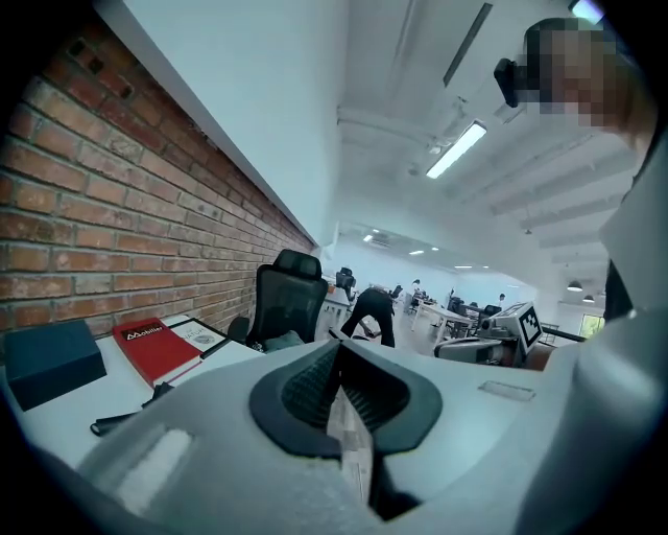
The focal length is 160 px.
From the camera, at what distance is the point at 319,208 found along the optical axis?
212.5 centimetres

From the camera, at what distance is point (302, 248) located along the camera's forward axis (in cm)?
237.7

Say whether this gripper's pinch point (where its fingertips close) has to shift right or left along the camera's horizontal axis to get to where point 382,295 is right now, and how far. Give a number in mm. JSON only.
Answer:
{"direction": "right", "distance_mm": 531}

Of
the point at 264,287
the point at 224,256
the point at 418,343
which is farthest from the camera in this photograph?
the point at 418,343

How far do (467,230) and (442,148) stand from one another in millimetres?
2529

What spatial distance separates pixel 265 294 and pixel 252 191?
65.1 centimetres

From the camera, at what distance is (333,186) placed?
269.9 cm

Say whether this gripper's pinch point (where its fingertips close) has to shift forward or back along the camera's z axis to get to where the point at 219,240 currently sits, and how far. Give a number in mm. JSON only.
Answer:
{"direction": "forward", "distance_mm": 556}

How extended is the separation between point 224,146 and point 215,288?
0.66 meters

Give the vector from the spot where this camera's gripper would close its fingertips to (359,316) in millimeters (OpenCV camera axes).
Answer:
(282, 578, 1751)

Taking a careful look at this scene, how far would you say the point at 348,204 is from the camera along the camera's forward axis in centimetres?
318.9

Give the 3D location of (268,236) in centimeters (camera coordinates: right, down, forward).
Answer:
(-53.3, -22.1, 118.9)

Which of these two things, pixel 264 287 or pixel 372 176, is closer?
pixel 264 287

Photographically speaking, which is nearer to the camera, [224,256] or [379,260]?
[224,256]

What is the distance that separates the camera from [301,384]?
6.0cm

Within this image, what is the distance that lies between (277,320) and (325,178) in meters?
1.75

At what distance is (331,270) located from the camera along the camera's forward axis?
470.5 cm

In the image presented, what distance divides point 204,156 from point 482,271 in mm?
6240

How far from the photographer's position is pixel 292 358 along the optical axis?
7.5cm

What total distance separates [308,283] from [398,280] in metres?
4.00

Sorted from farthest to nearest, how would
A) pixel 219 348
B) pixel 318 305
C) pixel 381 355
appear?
pixel 318 305 → pixel 219 348 → pixel 381 355

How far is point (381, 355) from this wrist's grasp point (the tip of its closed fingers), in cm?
3.8

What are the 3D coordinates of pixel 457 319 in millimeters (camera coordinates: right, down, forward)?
(2691, 1213, 2879)

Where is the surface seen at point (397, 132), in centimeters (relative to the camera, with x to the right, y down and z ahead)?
(72.4, -156.4, 147.2)

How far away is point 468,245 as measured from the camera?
3.12 m

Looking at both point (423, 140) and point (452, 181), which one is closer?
point (423, 140)

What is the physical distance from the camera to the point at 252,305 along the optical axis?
1167 mm
